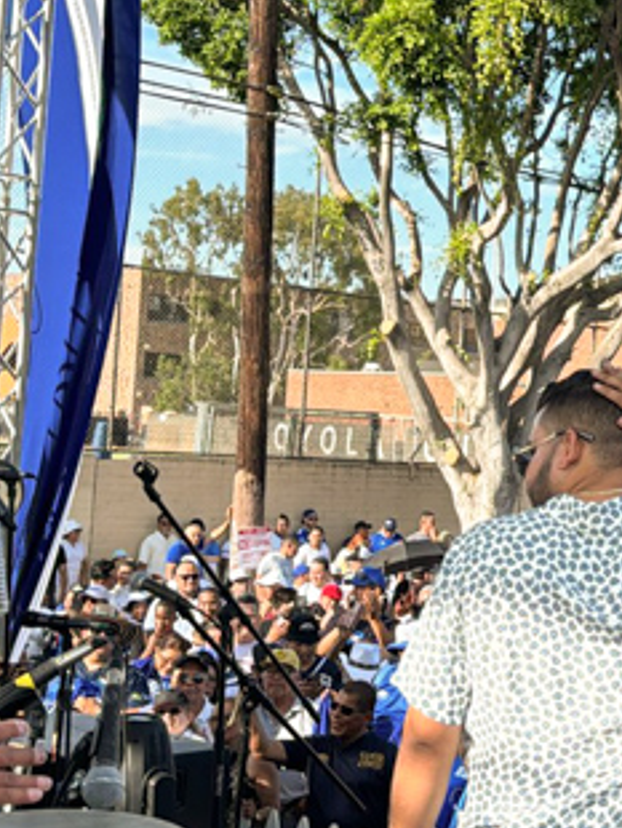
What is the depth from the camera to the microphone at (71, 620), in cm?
447.3
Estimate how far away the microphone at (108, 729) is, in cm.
406.2
